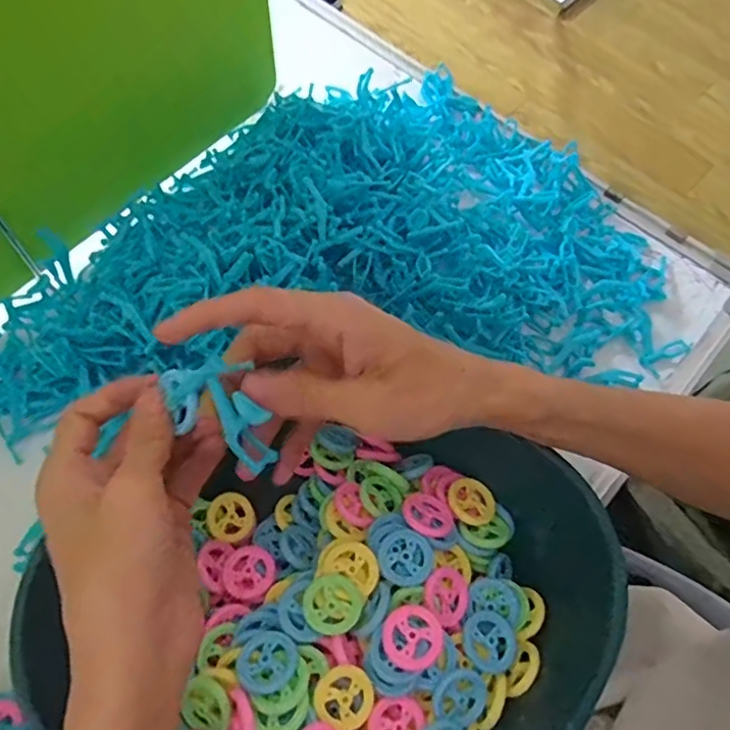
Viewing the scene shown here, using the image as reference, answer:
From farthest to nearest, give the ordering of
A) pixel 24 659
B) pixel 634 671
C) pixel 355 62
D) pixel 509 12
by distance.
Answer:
1. pixel 509 12
2. pixel 355 62
3. pixel 634 671
4. pixel 24 659

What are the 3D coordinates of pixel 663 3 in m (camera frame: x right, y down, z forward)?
(0.701, -0.850, 1.386)

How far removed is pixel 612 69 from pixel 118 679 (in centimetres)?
149.1

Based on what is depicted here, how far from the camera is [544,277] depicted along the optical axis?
454mm

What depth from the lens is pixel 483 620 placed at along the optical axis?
0.317 m

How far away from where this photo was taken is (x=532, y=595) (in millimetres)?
336

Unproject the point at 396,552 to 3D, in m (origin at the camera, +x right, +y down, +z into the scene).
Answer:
(0.017, 0.102, 0.320)

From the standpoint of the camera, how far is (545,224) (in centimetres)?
48.4

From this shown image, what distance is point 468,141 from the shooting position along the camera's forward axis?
20.57 inches

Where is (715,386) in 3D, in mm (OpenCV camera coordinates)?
(414, 26, 696)

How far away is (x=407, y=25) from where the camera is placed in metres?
1.333

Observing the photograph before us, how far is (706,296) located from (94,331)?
0.464 m

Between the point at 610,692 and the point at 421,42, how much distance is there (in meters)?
1.342

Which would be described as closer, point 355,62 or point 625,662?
point 625,662

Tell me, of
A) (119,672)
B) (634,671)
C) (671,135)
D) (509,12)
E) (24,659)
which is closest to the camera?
(119,672)

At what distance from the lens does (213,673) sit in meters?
0.289

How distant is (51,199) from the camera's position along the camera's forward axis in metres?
0.467

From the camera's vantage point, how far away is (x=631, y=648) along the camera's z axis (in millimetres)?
399

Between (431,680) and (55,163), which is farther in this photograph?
(55,163)

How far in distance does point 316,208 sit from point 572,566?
0.952ft

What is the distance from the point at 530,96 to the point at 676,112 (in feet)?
0.999

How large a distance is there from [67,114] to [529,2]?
4.171ft

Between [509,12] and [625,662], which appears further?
[509,12]
